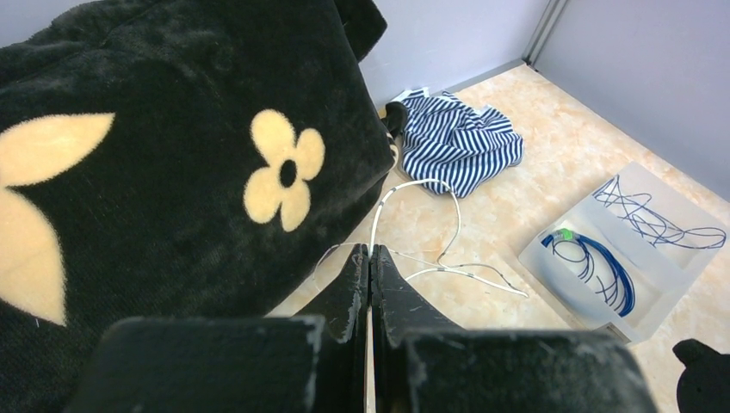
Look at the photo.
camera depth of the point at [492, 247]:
55.1 cm.
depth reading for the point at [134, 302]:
23.6 cm.
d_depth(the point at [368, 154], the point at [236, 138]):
13.9 cm.
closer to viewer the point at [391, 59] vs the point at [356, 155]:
The point at [356, 155].
